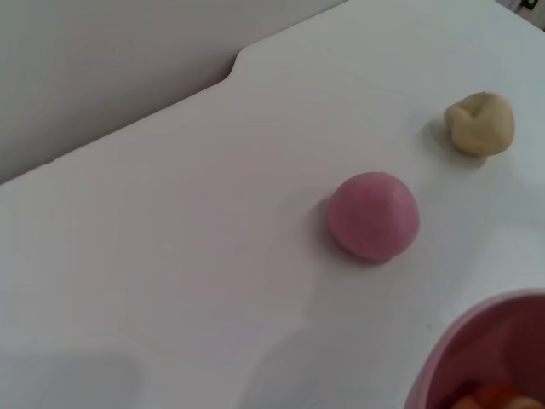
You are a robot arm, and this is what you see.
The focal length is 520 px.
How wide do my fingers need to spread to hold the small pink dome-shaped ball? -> Roughly 6.1cm.
